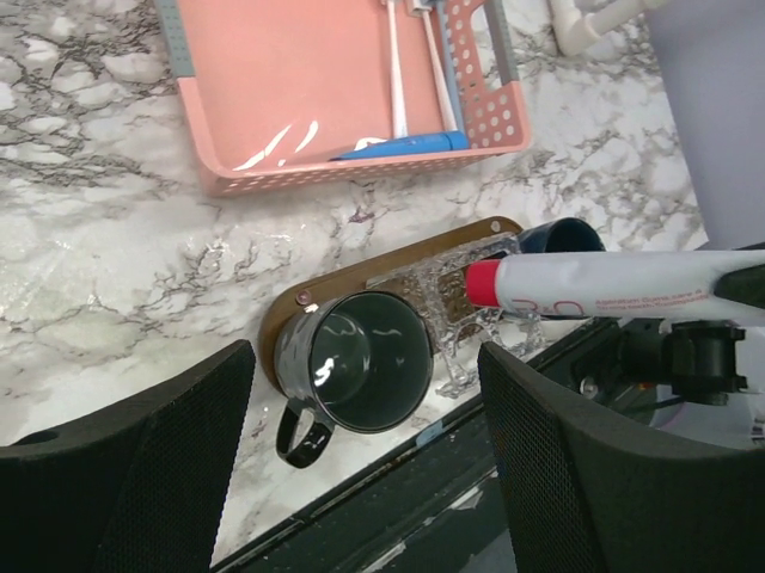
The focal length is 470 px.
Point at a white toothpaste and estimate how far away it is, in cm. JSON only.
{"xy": [697, 285], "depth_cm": 19.5}
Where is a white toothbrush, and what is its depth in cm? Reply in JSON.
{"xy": [397, 82], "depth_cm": 44.4}
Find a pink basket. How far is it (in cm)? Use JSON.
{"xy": [282, 78], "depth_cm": 39.9}
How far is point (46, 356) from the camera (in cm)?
30.5
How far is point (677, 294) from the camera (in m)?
0.200
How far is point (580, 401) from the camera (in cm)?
9.6
